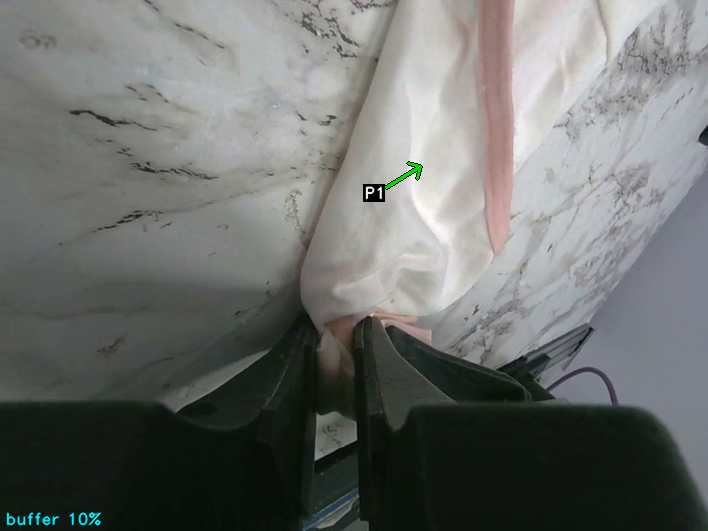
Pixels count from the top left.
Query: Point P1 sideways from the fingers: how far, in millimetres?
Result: 26 mm to the right
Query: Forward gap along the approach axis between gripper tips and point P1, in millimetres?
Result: Around 29 mm
